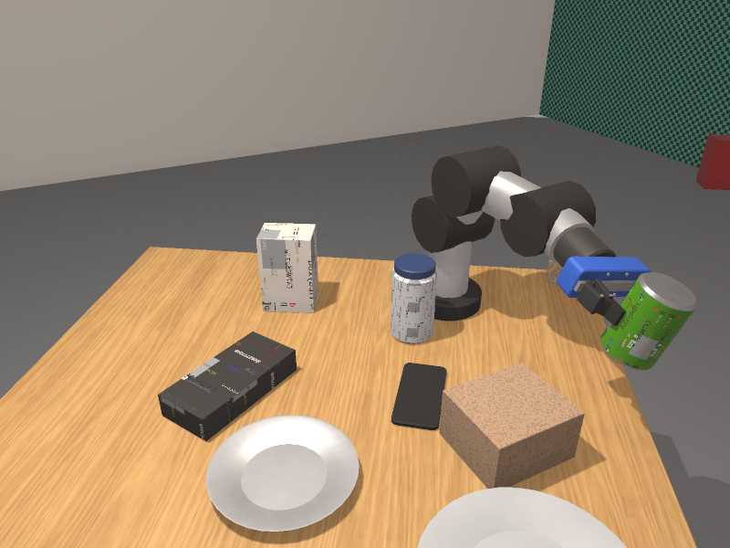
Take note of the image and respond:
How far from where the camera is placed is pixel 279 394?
92.1 cm

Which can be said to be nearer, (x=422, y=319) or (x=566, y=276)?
(x=566, y=276)

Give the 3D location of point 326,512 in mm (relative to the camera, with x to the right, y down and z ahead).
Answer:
(-45, 280, 708)

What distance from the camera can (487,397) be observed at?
79.6cm

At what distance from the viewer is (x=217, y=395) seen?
0.856 meters

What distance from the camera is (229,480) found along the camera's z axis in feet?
2.494

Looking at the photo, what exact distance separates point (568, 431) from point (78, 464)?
0.642 meters

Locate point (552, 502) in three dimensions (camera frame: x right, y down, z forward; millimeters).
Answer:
(225, 274, 723)

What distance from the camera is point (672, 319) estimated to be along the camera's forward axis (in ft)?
2.382

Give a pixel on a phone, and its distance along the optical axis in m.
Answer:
(420, 396), 0.903 m

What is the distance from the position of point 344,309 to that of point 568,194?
450mm

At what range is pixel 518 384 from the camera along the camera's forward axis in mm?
820

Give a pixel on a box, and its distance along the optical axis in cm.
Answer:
[227, 384], 87.6 cm

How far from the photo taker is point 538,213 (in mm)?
890

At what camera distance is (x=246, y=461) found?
79.5cm

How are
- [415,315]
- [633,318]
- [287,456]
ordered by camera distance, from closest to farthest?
[633,318]
[287,456]
[415,315]

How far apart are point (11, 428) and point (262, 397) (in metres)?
0.352

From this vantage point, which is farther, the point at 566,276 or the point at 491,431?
the point at 566,276

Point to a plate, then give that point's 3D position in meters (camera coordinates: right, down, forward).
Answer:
(282, 473), at (-0.106, 0.257, 0.778)

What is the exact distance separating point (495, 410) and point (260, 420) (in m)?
0.323
